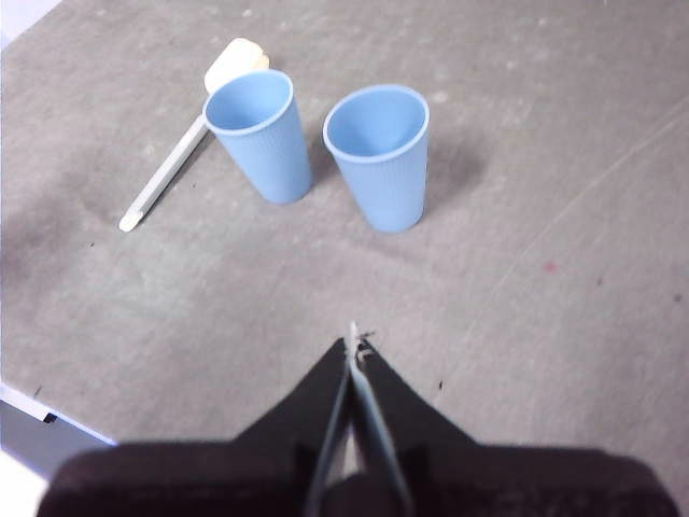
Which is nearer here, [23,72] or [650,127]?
[650,127]

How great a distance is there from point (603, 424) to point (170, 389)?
32.6cm

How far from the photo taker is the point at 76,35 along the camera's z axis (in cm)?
80.1

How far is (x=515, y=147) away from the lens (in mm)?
468

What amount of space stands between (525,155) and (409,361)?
0.753 feet

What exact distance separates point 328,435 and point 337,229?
378 millimetres

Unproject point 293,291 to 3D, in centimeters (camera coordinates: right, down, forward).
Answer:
(-5.3, 3.1, 43.2)

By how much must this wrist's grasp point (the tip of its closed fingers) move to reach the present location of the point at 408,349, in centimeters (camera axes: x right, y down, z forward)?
(4.3, 4.7, 24.6)

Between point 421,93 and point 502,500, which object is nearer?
point 502,500

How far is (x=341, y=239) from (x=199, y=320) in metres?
0.147

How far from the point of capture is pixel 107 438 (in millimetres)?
392

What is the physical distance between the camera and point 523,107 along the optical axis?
49.4cm

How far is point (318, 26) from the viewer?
66.0 cm

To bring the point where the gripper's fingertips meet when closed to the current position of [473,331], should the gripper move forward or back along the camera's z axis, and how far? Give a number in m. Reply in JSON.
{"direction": "forward", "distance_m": 0.242}

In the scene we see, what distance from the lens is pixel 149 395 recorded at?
405 mm

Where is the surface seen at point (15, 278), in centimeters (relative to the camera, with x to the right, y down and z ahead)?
(-35.6, 2.3, 51.3)

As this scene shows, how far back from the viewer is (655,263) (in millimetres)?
374

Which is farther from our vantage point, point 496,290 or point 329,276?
point 329,276

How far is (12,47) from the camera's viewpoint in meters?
0.829

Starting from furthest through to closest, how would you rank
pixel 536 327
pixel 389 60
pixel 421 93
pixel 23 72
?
pixel 23 72 > pixel 389 60 > pixel 421 93 > pixel 536 327

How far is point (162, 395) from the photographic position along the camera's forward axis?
402mm

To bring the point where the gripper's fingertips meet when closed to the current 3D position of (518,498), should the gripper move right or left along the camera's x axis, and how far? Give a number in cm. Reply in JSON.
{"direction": "right", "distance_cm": 1.8}

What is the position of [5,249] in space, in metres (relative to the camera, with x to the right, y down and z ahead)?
(-0.386, -0.008, 0.542)

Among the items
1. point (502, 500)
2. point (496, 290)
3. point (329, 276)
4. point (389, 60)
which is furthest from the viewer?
point (389, 60)

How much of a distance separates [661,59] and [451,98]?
0.685 feet

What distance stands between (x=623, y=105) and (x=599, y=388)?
28.5 centimetres

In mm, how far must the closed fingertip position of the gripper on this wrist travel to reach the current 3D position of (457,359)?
251
